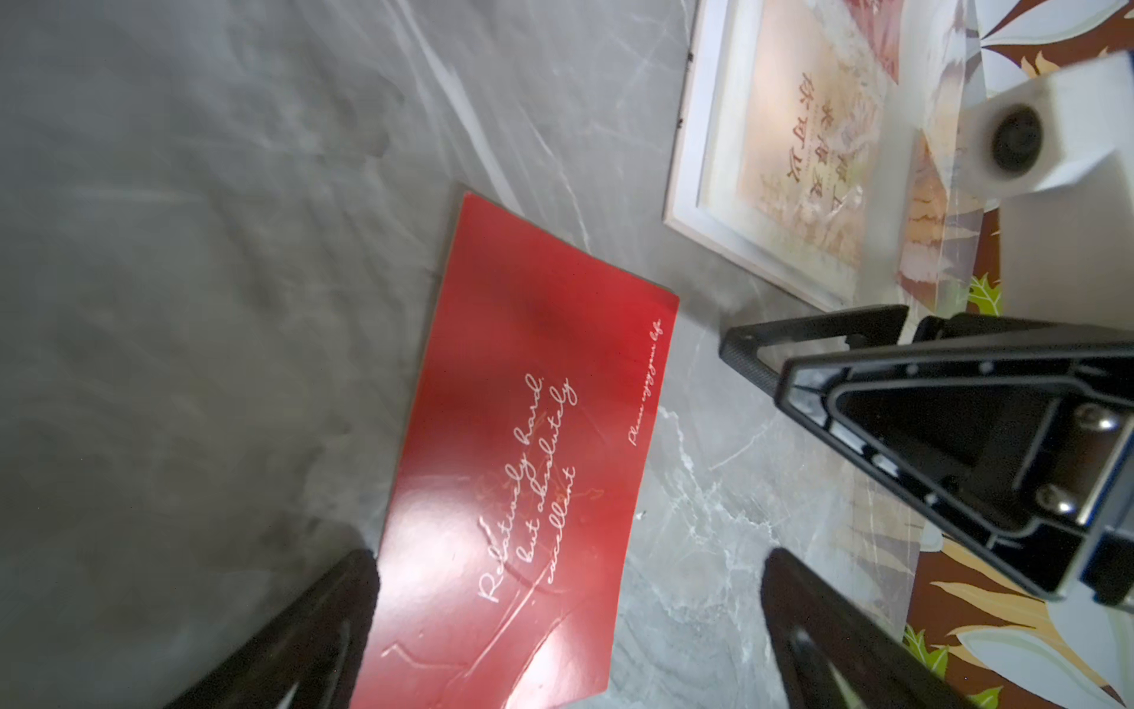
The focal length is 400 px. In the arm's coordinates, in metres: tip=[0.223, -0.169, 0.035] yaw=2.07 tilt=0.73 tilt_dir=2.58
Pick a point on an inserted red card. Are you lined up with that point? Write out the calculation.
Inserted red card: pixel (502, 555)
Where the gripper would land if lowered straight down: (499, 517)
Error right in the image ≈ 0.000 m
Error up in the image ≈ -0.012 m
Image right, in the arm's axes = (cos(yaw), sin(yaw)) = (cos(2.07), sin(2.07)) = (-0.479, 0.878)
Image up, in the arm's axes = (-sin(yaw), cos(yaw)) = (-0.878, -0.479)
Move = error right · image right + error up · image up = 0.000 · (-0.479, 0.878) + (-0.012) · (-0.878, -0.479) = (0.011, 0.006) m
Target = tip + move = (0.223, -0.169) + (0.011, 0.006) = (0.234, -0.163) m
Length of the move = √(0.011² + 0.006²) = 0.013 m
Lined up (within 0.02 m)? 0.013 < 0.02, so yes
